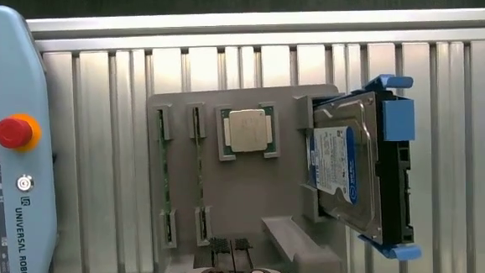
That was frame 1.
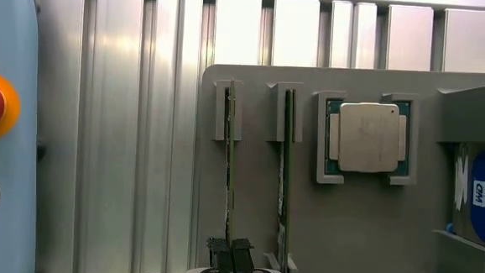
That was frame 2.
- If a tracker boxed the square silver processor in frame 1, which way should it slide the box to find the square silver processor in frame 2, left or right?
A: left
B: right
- B
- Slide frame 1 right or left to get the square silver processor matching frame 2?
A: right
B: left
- A
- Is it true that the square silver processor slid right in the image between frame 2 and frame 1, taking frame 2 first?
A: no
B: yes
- A
